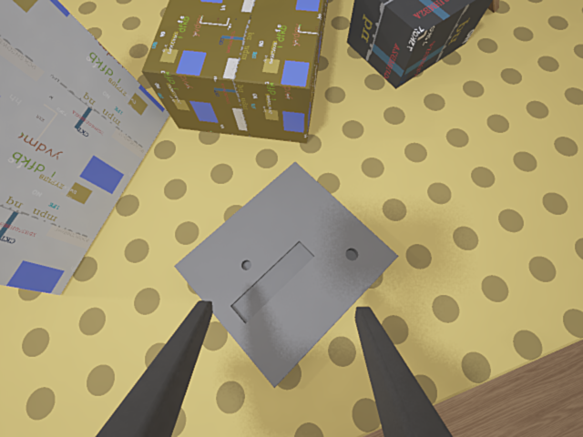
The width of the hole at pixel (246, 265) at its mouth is 0.7 centimeters.
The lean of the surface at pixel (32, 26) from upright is 21 deg.
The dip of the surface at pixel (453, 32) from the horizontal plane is 90 deg.
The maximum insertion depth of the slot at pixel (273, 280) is 0.5 centimeters.
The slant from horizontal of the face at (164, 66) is 1 deg.
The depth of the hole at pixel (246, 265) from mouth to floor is 0.6 centimeters.
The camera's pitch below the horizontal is 72 deg.
